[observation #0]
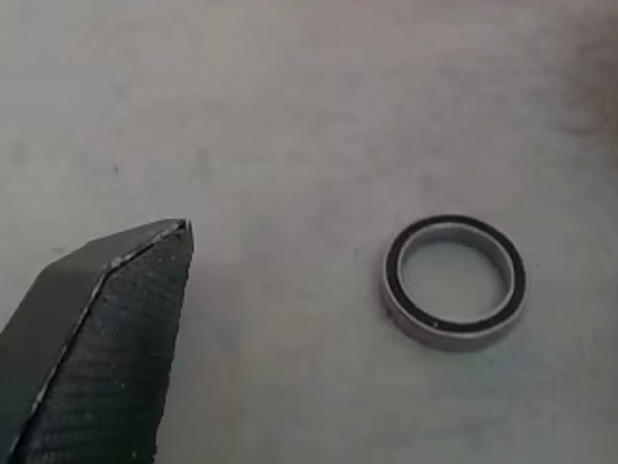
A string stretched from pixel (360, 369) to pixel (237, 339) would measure 1.7cm.
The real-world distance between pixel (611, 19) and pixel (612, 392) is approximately 7.9cm.
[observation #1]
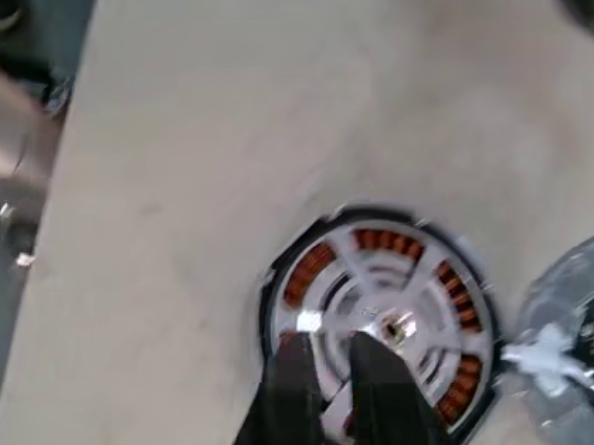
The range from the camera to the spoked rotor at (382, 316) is 19.2cm.
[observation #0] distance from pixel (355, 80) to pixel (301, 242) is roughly 3.6cm
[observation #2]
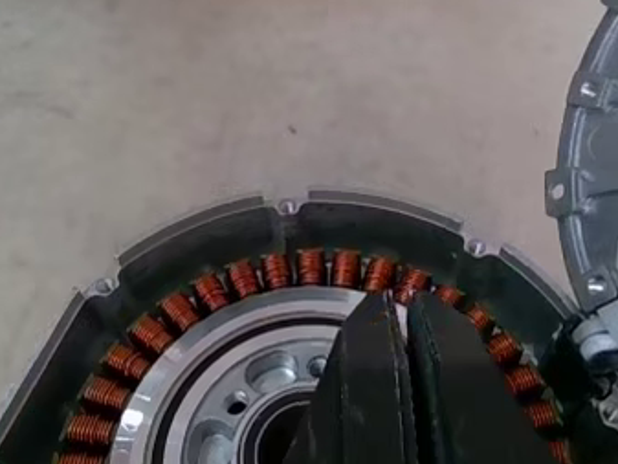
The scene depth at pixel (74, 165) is 17.1cm.
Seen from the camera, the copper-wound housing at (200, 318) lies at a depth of 12.0cm.
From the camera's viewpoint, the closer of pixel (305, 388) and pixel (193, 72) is pixel (305, 388).
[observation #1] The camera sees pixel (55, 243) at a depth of 20.1cm.
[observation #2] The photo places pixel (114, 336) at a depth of 12.1cm.
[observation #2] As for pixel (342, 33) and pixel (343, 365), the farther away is pixel (342, 33).
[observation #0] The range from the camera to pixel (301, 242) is 11.2cm.
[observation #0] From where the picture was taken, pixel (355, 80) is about 13.3cm away.
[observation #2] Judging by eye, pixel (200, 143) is 17.2cm from the camera.
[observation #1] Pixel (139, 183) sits 22.0cm from the camera.
